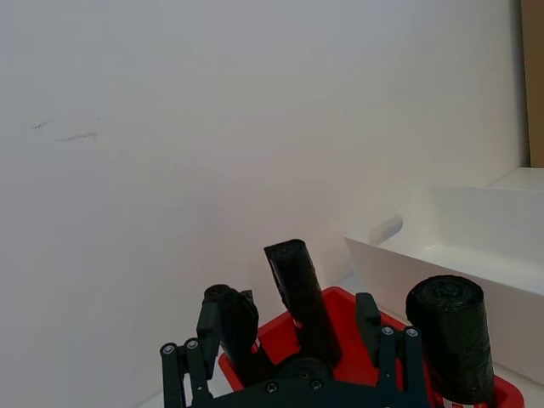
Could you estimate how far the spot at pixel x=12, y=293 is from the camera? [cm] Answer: About 36.8 centimetres.
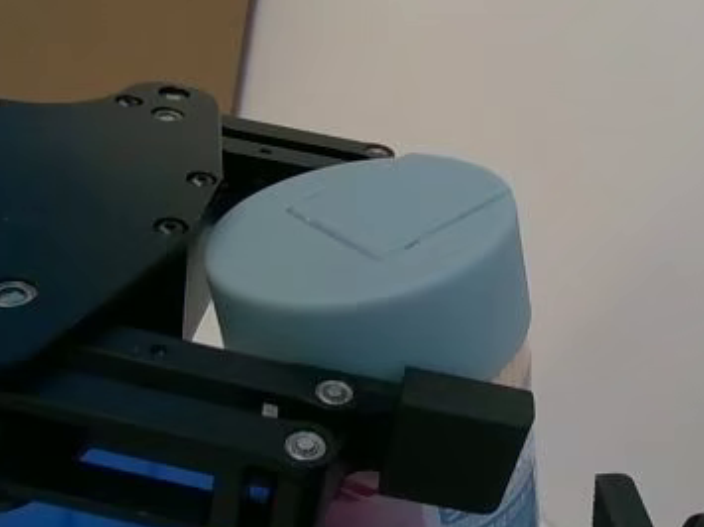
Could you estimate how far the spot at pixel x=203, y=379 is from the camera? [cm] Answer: About 10.0 centimetres.
